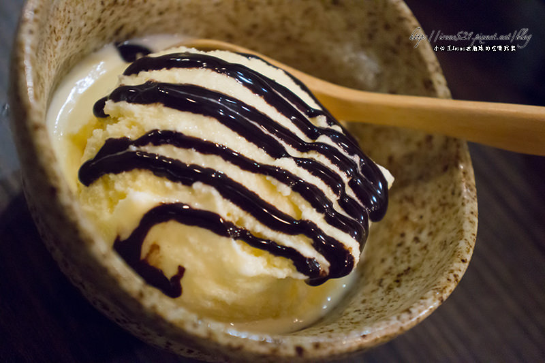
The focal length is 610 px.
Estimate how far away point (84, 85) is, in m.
0.14
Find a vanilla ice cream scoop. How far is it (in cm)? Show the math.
Location: (227, 186)
Endpoints: (96, 104), (355, 265)
Size in the image = √((355 − 96)² + (265 − 104)²) = 305 px
True size ≈ 5.8 cm
Depth = focal length × true size ÷ size in the image = 610 × 5.8 ÷ 305 = 11.6 cm
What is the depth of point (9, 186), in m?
0.14
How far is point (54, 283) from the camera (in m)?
0.13
